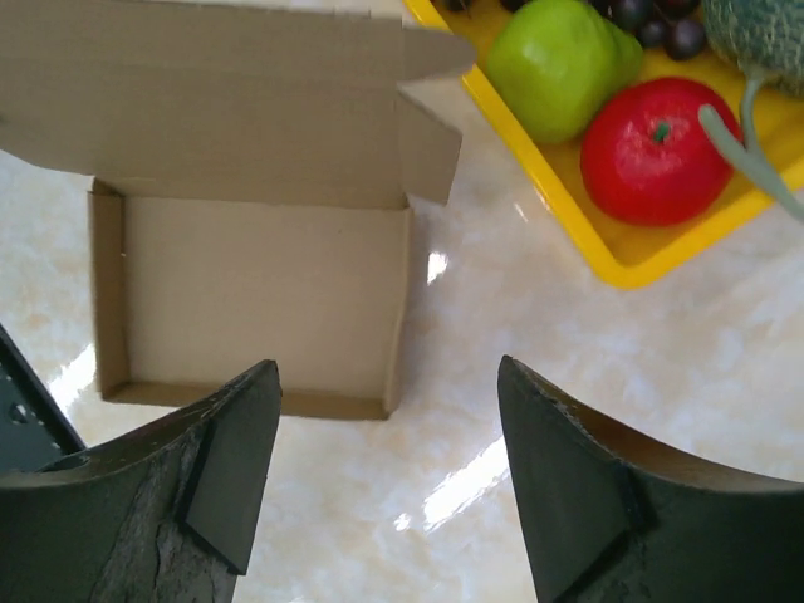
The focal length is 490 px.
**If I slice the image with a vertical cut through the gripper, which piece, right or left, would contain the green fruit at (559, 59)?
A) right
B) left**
A

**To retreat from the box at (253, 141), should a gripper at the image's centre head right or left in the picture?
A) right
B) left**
A

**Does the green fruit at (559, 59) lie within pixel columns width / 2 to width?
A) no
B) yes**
B

